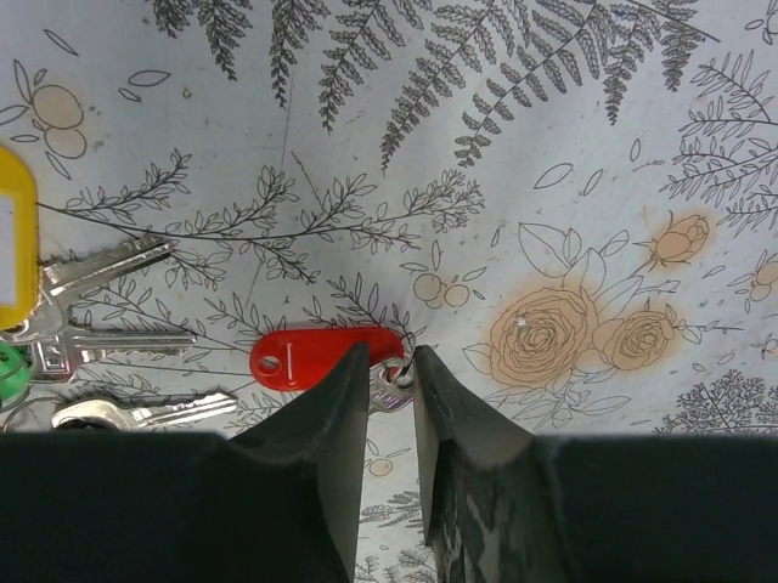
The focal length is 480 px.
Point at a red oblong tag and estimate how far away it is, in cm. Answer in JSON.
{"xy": [310, 358], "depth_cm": 14.7}
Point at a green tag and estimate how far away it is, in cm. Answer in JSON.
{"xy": [10, 371], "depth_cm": 13.1}
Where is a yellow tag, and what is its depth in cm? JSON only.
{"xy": [12, 237], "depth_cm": 11.7}
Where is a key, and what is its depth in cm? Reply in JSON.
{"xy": [392, 389], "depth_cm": 16.3}
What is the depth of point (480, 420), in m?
0.09
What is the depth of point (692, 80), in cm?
13.3
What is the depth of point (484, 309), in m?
0.16
